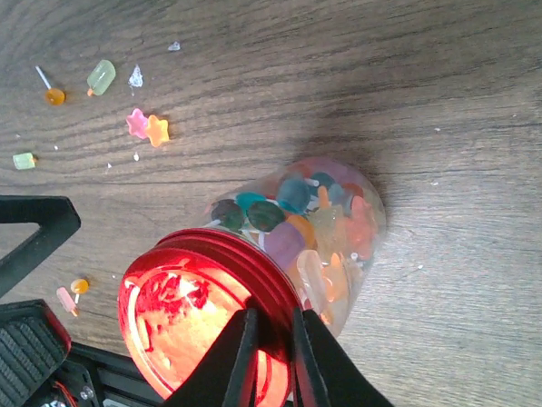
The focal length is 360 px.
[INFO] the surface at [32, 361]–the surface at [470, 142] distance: 19 cm.
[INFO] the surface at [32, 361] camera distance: 8 cm.
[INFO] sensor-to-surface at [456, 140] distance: 18 cm.
